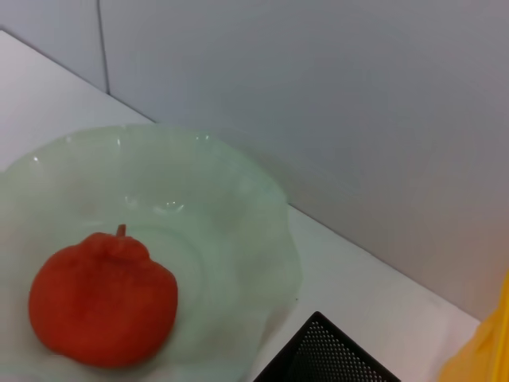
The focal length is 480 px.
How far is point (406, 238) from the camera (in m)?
0.367
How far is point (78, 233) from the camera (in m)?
0.365
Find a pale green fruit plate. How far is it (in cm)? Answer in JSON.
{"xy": [231, 230], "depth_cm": 38.9}
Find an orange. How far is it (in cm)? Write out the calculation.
Pixel: (102, 299)
Endpoints: (54, 254), (152, 355)
Span in pixels = √((152 − 54)² + (355 − 254)²) = 141 px
True span ≈ 8.5 cm
Distance = focal length × true span ÷ span in pixels = 480 × 8.5 ÷ 141 = 28.9 cm
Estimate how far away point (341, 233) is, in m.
0.407
